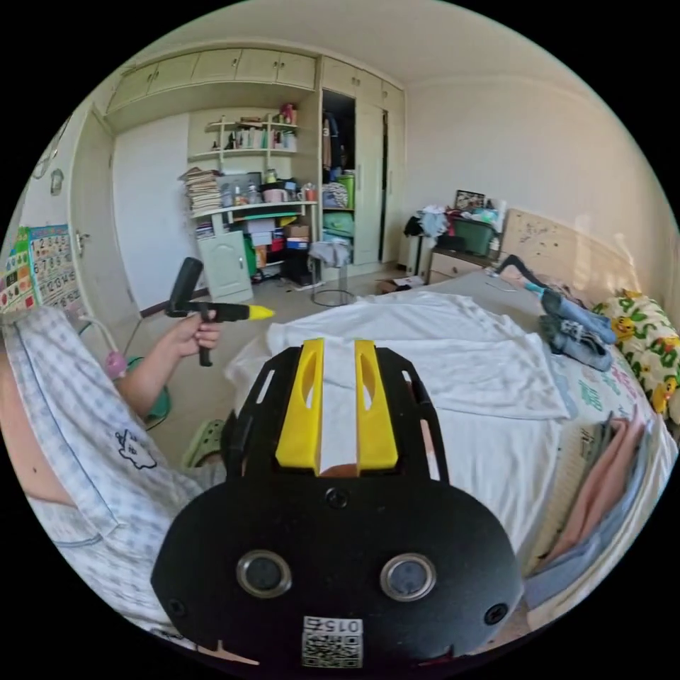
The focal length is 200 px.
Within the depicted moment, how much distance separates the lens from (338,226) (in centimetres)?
245.0

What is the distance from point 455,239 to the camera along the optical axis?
1.876 m

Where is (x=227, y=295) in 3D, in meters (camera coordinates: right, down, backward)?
(-1.297, -0.577, -2.127)

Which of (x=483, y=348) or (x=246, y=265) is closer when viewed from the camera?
(x=483, y=348)

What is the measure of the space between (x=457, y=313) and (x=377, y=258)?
2719 millimetres

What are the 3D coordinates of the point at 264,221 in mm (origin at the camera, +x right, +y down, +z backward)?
(-914, -1556, -2153)

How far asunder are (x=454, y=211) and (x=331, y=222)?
158.7 centimetres

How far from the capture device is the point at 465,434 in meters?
0.252

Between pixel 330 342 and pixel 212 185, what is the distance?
7.334 ft

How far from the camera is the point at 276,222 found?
2.339 meters

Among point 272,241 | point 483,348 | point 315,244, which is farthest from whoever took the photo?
point 272,241

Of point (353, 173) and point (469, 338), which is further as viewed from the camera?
point (353, 173)

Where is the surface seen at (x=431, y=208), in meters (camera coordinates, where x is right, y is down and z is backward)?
(1.141, -1.636, -1.922)

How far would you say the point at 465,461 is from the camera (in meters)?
0.217

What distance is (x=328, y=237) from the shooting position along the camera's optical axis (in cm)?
248.1

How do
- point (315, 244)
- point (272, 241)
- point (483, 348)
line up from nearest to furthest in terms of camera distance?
1. point (483, 348)
2. point (315, 244)
3. point (272, 241)

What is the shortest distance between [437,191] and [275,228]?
2.352 metres

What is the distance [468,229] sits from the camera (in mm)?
1769

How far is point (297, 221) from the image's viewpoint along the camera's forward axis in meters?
2.383

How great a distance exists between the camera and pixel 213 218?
1608 mm

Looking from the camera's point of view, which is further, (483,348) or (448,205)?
(448,205)

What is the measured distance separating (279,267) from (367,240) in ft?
4.543

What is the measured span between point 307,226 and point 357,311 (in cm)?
222.8
